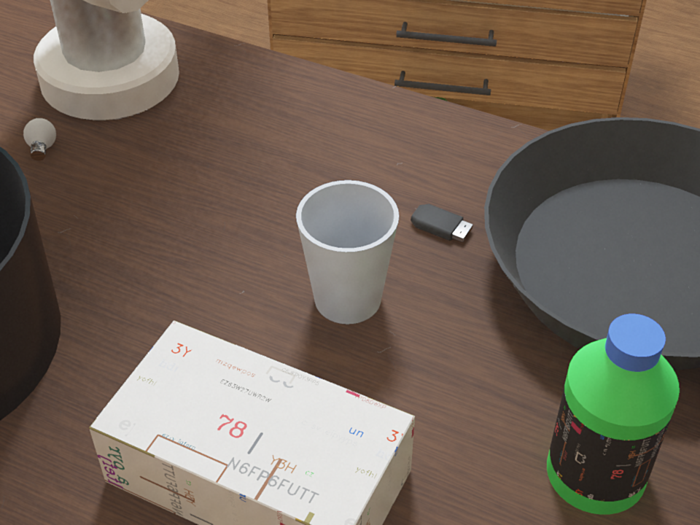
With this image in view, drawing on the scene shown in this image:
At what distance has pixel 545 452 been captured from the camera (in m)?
0.69

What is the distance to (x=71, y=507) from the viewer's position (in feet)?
2.18

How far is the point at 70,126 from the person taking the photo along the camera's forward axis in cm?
91.7

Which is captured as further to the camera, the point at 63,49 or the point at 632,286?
the point at 63,49

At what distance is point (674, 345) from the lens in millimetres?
748

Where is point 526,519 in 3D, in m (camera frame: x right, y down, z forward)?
(0.107, 0.156, 0.660)

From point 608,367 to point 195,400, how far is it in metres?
0.24

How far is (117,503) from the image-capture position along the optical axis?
667 millimetres

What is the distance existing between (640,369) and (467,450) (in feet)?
0.49

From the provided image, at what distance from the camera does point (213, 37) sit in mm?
1005

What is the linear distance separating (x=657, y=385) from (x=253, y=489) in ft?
0.76

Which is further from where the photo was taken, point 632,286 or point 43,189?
point 43,189

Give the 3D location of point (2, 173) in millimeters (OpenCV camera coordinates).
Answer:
(-236, -61, 737)

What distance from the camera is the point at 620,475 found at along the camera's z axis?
630 mm

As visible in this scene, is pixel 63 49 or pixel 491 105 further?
pixel 491 105

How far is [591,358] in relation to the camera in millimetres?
607

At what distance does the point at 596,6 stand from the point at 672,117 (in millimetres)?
386
